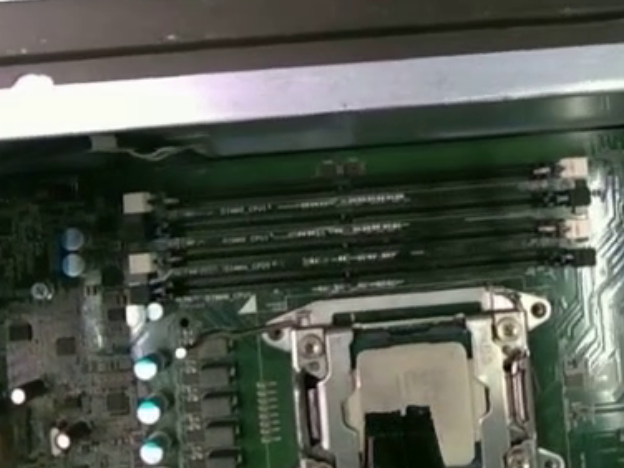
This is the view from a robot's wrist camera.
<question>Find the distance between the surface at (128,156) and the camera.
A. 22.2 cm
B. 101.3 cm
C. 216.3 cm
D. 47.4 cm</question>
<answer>A.</answer>
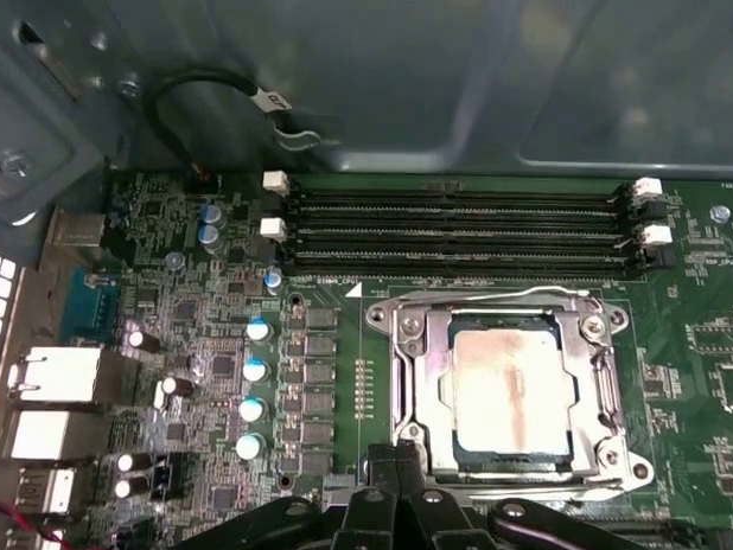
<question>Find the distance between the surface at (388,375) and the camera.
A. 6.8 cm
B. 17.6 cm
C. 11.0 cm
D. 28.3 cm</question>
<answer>B.</answer>
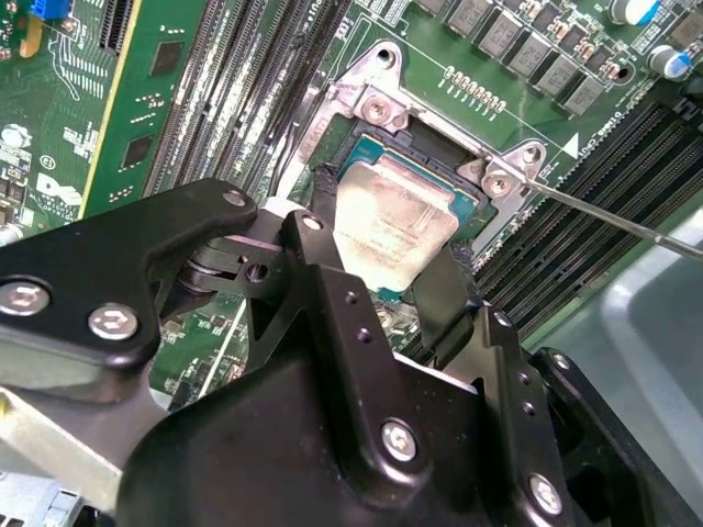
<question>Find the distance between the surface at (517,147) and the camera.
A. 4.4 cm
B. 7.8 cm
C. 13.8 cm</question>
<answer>C.</answer>
